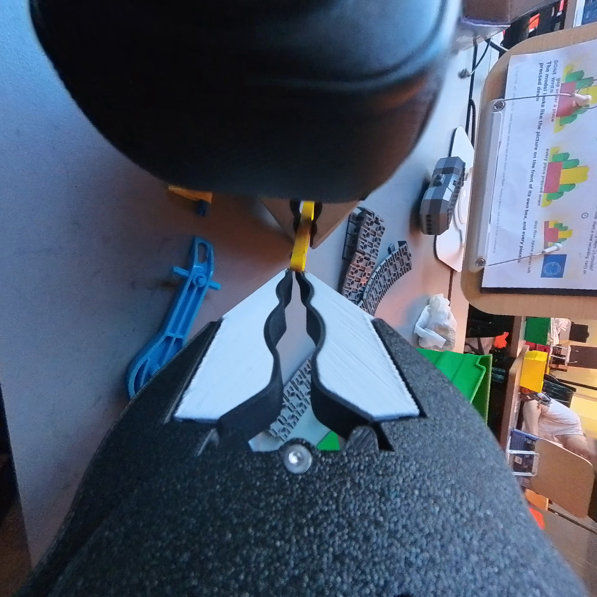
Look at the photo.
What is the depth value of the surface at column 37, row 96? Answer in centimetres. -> 9.9 cm
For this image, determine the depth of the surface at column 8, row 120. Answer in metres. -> 0.095 m
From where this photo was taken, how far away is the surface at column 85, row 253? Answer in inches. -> 4.5 in
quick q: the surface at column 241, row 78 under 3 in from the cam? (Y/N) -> Y
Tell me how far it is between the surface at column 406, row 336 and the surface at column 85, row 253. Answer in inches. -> 15.1 in
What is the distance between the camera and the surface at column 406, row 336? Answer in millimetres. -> 381 mm
